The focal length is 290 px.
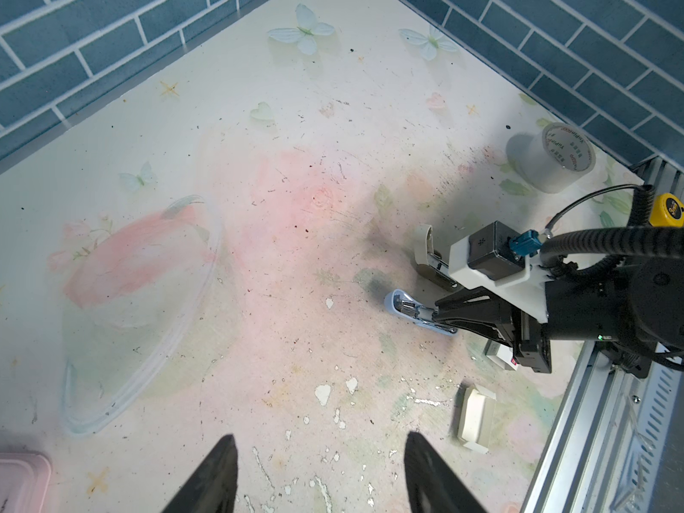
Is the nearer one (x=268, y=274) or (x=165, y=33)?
(x=268, y=274)

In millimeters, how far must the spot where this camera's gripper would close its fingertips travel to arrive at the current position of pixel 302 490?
257

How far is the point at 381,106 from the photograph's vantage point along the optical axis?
49.9 cm

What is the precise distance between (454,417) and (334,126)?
1.359ft

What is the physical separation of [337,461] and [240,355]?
0.496ft

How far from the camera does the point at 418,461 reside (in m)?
0.08

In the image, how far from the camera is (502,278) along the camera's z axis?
0.773 ft

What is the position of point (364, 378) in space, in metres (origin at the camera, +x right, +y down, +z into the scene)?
(0.026, 0.136, 0.335)

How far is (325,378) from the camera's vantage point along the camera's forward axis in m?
0.33

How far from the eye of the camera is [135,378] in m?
0.28

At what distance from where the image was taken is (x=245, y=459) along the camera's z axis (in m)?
0.28

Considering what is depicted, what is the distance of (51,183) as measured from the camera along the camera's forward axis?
33.7cm

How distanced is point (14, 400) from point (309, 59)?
57.3 cm

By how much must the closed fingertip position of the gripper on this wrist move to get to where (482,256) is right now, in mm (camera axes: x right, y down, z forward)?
(113, -57, 136)

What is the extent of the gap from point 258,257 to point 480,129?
430 mm

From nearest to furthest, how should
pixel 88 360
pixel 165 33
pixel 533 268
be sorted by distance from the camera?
pixel 533 268 < pixel 88 360 < pixel 165 33

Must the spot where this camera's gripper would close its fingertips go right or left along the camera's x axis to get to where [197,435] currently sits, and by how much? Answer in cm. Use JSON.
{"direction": "left", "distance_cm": 14.2}

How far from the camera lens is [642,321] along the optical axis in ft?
0.61

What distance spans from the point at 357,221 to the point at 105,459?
375mm

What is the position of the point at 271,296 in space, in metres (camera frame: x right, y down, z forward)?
(-0.088, 0.047, 0.345)

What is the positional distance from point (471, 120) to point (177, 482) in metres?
0.63

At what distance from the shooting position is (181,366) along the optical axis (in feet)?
0.97

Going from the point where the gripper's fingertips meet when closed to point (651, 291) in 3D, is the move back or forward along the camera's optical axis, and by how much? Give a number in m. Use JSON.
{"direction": "forward", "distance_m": 0.097}

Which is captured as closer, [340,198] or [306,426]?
[306,426]

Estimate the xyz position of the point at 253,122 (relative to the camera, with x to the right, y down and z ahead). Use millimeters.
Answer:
(-134, -183, 434)

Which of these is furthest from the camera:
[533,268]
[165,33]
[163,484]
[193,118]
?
[165,33]
